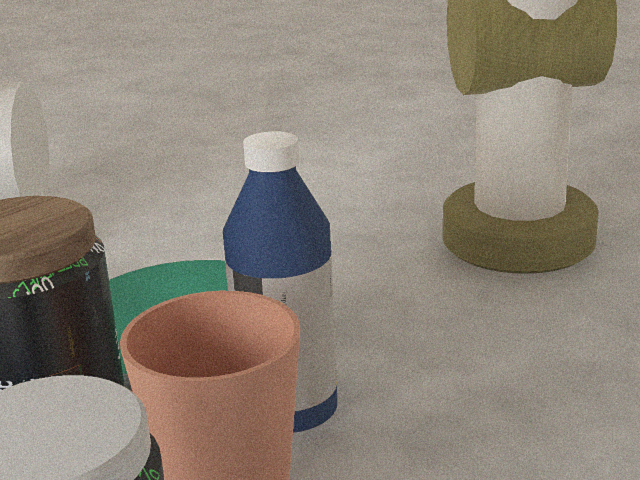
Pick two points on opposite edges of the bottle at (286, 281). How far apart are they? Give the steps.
True span ≈ 6.0 cm
Edges: (227, 285), (332, 279)
Apparent span = √((332 − 227)² + (285 − 279)²) = 105 px
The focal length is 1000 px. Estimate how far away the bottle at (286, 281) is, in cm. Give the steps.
Distance from the camera = focal length × true span / apparent span = 1000 × 6.0 / 105 = 57.1 cm
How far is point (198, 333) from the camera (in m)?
0.519
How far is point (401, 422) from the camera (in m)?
0.597
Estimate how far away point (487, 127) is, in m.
0.759
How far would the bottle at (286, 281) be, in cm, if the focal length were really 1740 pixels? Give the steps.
Distance from the camera = focal length × true span / apparent span = 1740 × 6.0 / 105 = 99.4 cm
